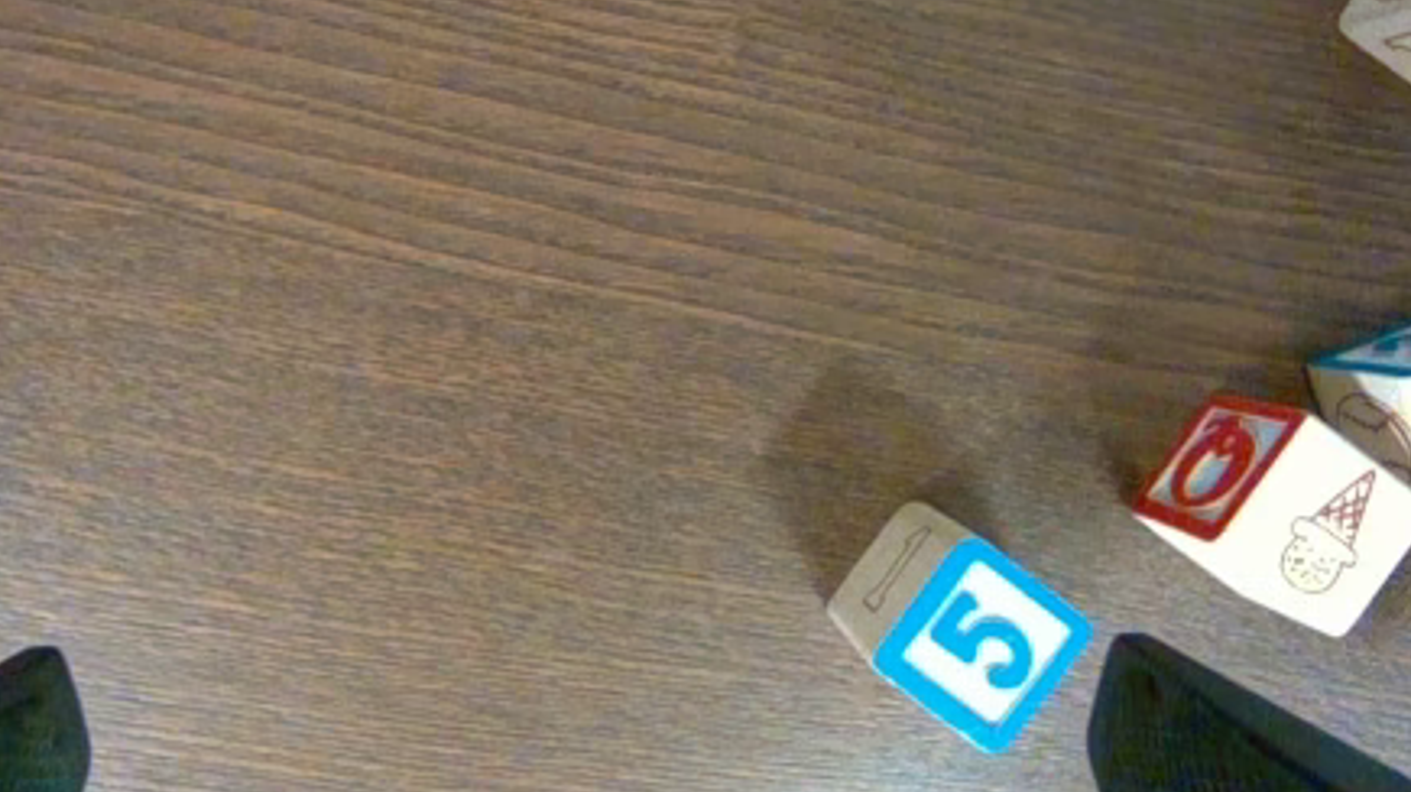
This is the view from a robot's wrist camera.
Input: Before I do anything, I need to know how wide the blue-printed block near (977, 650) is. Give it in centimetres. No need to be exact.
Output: 3 cm or so.
